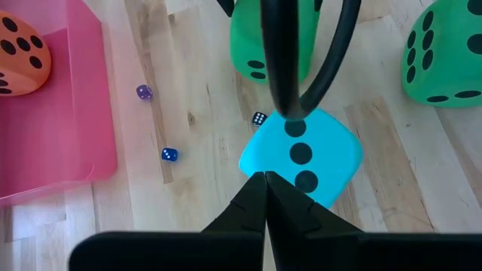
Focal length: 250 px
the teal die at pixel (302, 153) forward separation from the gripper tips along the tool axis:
7.4 cm.
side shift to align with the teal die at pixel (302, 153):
Right 3.5 cm.
